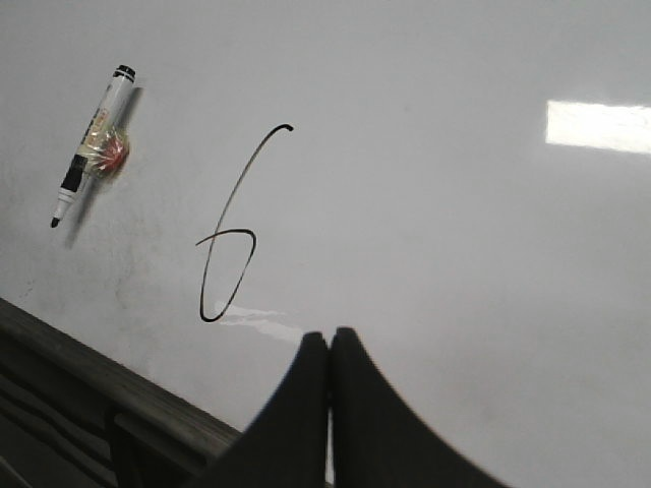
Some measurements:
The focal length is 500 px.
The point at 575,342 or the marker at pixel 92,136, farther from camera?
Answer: marker at pixel 92,136
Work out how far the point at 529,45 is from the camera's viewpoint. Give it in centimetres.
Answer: 27.2
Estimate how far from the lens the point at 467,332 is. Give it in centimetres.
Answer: 24.2
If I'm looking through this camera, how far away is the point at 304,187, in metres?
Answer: 0.314
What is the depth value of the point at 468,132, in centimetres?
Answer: 27.3
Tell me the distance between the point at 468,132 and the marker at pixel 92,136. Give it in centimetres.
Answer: 29.1
